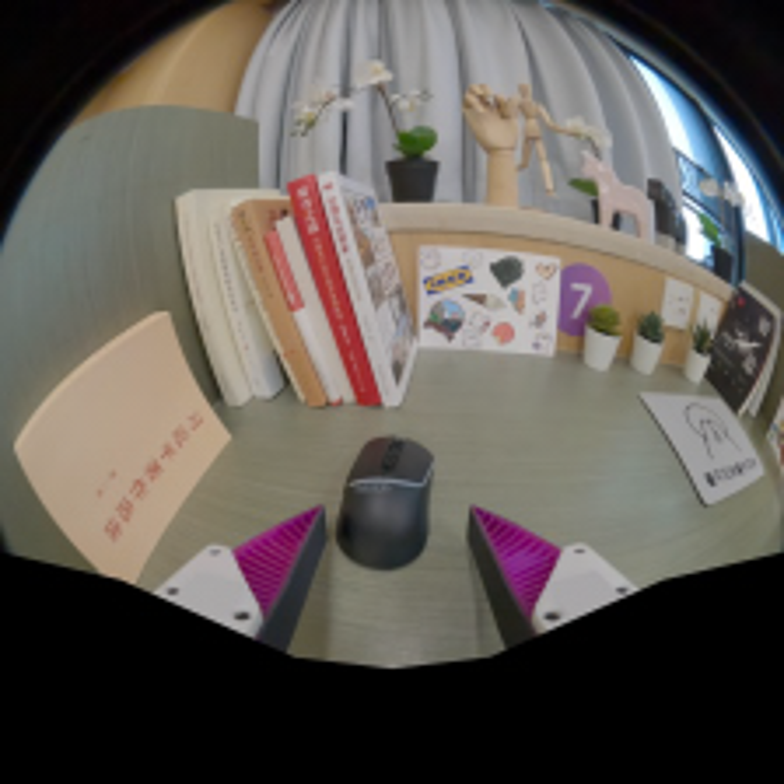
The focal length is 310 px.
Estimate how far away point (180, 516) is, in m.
0.199
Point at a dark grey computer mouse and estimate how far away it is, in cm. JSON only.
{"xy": [383, 498], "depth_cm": 18.2}
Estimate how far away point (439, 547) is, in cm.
18.5
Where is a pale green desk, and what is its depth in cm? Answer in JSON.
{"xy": [526, 439], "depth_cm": 27.0}
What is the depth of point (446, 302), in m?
0.411
